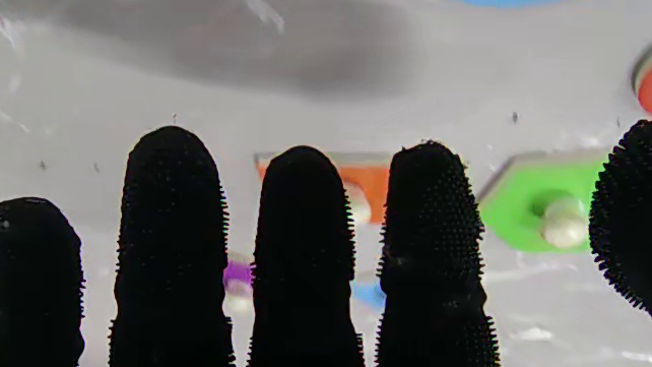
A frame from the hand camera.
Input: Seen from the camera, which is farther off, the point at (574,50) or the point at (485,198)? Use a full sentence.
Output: Of the point at (574,50) and the point at (485,198), the one with the larger depth is the point at (485,198).
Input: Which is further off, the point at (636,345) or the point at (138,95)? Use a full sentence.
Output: Of the point at (636,345) and the point at (138,95), the one sitting further away is the point at (636,345).
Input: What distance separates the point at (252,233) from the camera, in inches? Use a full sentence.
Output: The estimated depth of the point at (252,233) from the camera is 8.3 inches.
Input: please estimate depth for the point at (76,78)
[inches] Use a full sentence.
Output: The point at (76,78) is at a depth of 6.2 inches.
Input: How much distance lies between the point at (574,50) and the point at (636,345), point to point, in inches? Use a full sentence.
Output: A straight line from the point at (574,50) to the point at (636,345) would be 6.5 inches long.
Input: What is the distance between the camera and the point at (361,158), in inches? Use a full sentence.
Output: The distance from the camera to the point at (361,158) comes out to 6.5 inches.
